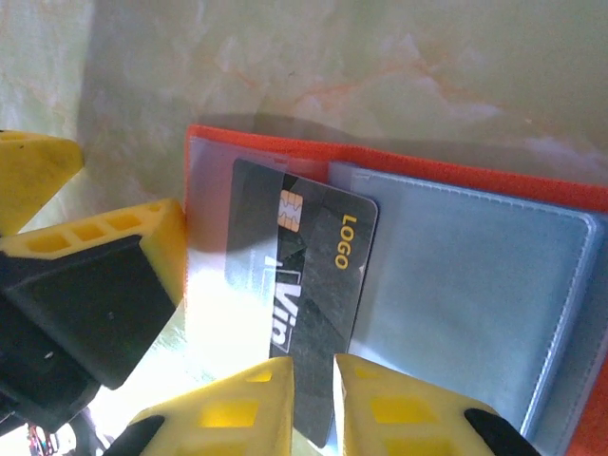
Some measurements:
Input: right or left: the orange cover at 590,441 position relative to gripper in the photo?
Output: Right.
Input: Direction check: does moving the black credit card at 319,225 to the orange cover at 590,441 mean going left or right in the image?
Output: Right.
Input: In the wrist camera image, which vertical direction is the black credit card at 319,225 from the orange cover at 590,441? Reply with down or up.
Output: Up.
